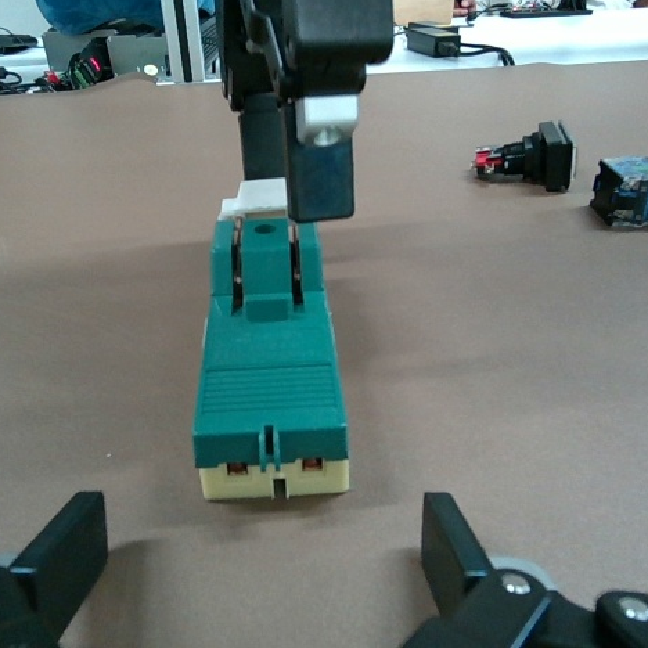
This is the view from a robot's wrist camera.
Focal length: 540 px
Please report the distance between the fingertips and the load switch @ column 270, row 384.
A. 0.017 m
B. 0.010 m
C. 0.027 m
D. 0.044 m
D. 0.044 m
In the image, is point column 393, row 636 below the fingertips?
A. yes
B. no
A. yes
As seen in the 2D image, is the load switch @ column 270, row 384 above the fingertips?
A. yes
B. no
A. yes
